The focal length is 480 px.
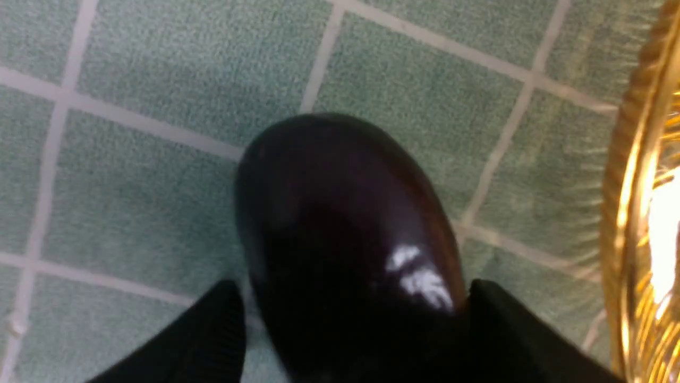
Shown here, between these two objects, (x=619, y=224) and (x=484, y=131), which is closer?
(x=619, y=224)

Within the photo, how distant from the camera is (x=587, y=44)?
0.123m

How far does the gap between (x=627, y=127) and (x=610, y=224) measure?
0.060ft

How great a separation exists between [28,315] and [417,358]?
3.65 inches

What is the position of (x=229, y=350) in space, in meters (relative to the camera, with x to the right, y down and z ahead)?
(-0.025, 0.033, 0.105)

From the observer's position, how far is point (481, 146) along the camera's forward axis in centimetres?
12.5

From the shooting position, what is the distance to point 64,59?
10.5 centimetres

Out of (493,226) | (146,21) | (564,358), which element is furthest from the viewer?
(493,226)

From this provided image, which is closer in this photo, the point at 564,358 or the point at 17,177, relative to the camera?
the point at 564,358

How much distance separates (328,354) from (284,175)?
0.127 ft

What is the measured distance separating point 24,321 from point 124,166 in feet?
0.149

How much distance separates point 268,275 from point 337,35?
0.189ft

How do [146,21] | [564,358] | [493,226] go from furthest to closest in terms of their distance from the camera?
[493,226] > [146,21] > [564,358]

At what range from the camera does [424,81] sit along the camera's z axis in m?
0.119

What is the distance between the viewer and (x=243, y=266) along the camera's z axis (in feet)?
0.398

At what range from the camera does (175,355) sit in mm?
81

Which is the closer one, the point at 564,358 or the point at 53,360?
the point at 564,358

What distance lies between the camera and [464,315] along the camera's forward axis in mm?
101

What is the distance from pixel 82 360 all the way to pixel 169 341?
5.1 cm

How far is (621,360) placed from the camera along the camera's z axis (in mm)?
101

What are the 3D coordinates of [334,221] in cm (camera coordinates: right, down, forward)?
(-0.1, 0.5, 9.6)

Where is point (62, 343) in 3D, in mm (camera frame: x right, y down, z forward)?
(-69, 36, 119)

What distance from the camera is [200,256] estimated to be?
4.69 inches
